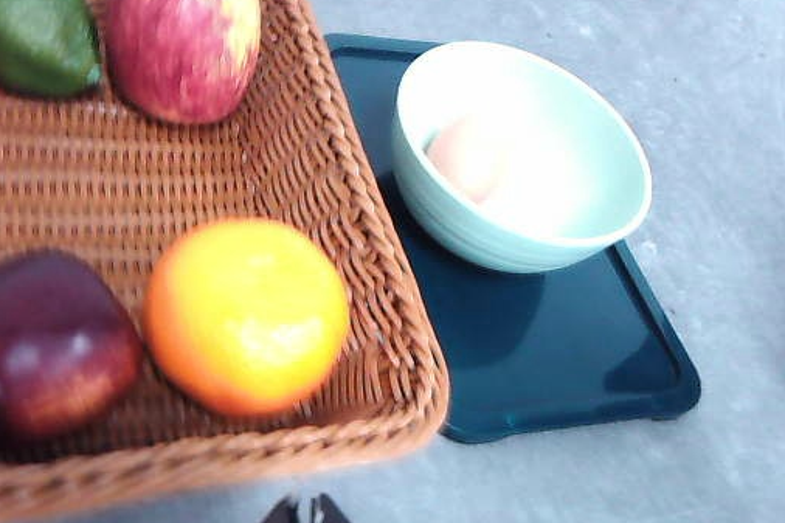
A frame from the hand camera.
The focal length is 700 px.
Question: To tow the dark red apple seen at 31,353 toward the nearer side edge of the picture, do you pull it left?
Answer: Yes.

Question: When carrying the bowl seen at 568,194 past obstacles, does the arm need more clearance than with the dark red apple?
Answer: Yes.

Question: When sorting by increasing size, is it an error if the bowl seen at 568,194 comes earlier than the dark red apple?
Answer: Yes.

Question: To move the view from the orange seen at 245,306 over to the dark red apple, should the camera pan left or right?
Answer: Left.

